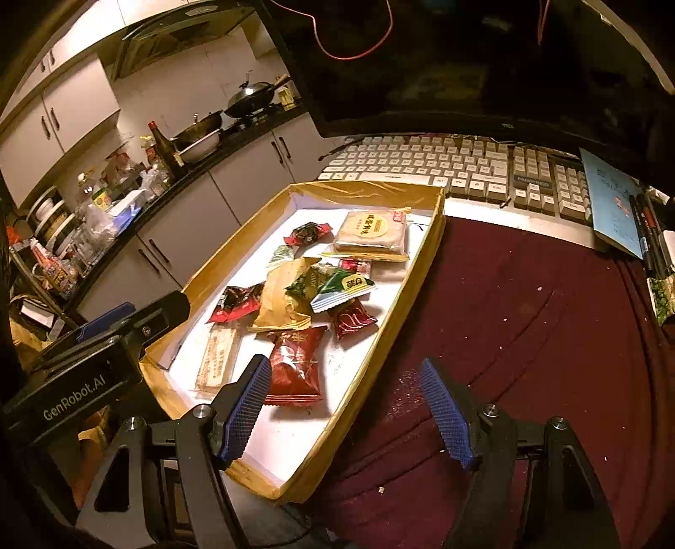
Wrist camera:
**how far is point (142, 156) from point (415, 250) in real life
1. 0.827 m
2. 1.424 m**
2

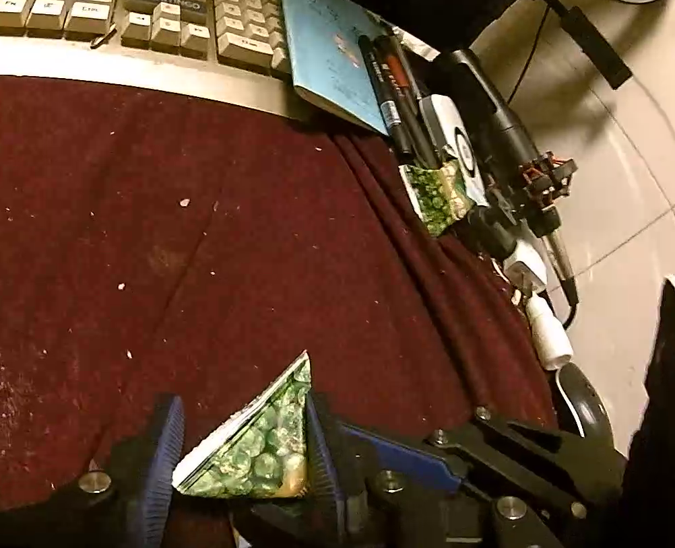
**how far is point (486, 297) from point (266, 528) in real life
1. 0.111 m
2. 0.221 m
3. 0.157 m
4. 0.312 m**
2

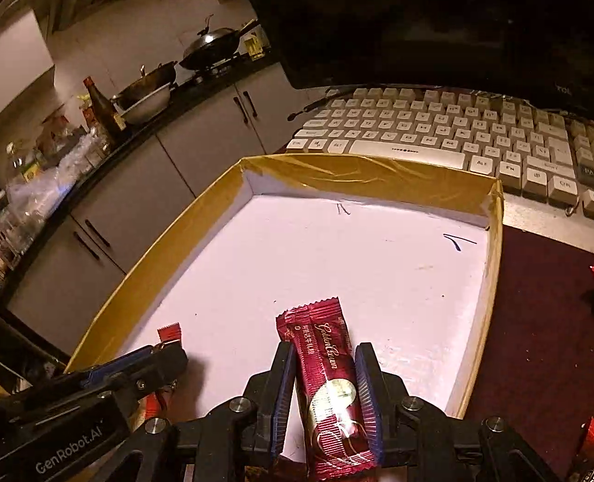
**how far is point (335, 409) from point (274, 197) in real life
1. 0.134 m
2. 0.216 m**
2

